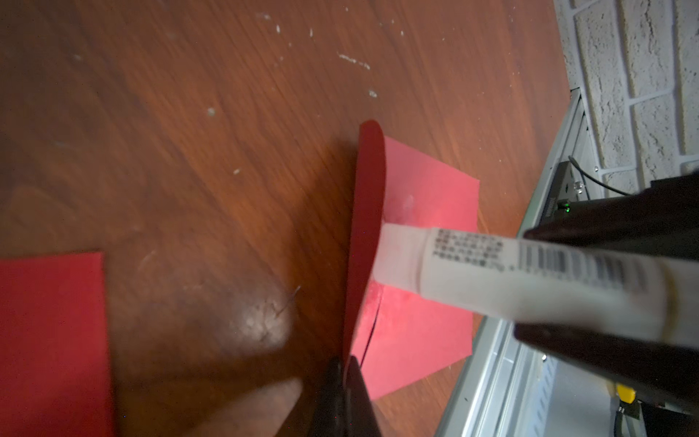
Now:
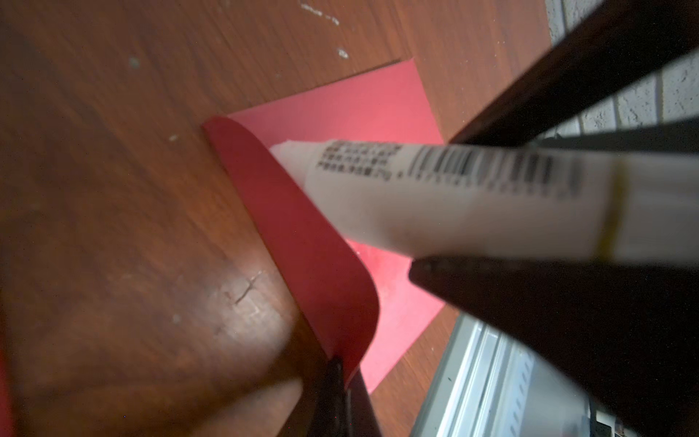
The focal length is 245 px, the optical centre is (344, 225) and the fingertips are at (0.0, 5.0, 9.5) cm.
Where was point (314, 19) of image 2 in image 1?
[349, 66]
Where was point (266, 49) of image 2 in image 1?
[310, 94]
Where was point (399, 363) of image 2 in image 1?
[419, 380]
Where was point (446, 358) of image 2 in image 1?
[462, 379]
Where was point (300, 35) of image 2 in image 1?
[338, 80]
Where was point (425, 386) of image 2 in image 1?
[442, 404]
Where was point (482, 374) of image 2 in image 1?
[499, 397]
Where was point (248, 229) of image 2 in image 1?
[291, 248]
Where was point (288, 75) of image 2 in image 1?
[327, 115]
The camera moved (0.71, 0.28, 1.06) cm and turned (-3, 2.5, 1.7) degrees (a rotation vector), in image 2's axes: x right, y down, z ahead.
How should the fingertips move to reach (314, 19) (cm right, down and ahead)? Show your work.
In image 1: (349, 66)
Lens distortion: small
Without the rotation = (349, 66) rotated by (3, -2.5, -1.7) degrees = (333, 47)
Shift in y = 47 − 19 = 28 px
Pixels from centre = 47 − 225 = -178 px
Depth = (focal length × move down − pixels from centre × move ahead) / shift = (245 × 0.28 − (-178) × 1.06) / 28 = (68.6 − (-188.68)) / 28 = 257.28 / 28 = 9.2 cm
Right of the camera ≈ -1.1 cm
Down from the camera ≈ -7.2 cm
From the fingertips = (right, down, depth) − fingertips = (-1.1, -7.2, 9.2) − (0.0, 5.0, 9.5) = (-1.1, -12.2, -0.3) cm
Between the fingers? no
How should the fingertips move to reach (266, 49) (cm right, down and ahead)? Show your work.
In image 1: (310, 94)
Lens distortion: small
Without the rotation = (310, 94) rotated by (3, -2.5, -1.7) degrees = (294, 77)
Shift in x = 294 − 266 = 28 px
Pixels from centre = 294 − 344 = -50 px
Depth = (focal length × move right − pixels from centre × move ahead) / shift = (245 × 0.71 − (-50) × 1.06) / 28 = (173.95 − (-53)) / 28 = 226.95 / 28 = 8.1 cm
Right of the camera ≈ -2.6 cm
Down from the camera ≈ -5.5 cm
From the fingertips = (right, down, depth) − fingertips = (-2.6, -5.5, 8.1) − (0.0, 5.0, 9.5) = (-2.6, -10.5, -1.4) cm
Between the fingers? no
